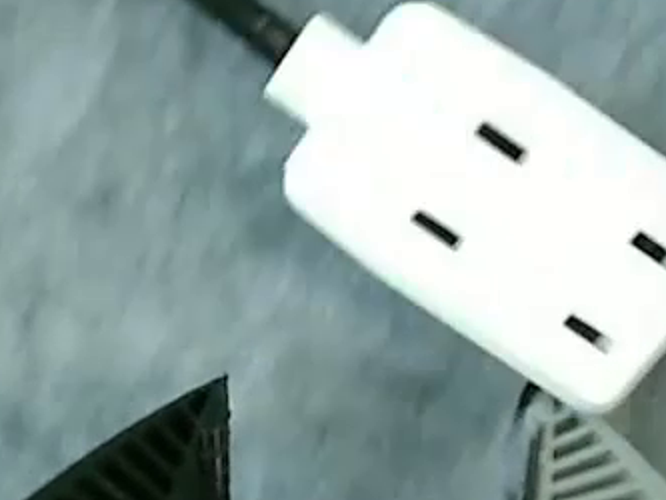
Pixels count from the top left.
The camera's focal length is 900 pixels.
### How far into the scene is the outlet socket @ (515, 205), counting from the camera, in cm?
I'd estimate 10.6 cm.

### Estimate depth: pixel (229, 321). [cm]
The depth is 13.4 cm.

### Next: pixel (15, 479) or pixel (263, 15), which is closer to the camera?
Pixel (263, 15) is nearer.

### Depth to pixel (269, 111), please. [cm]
Approximately 12.4 cm.

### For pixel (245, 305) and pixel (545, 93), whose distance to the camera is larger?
Pixel (245, 305) is further.

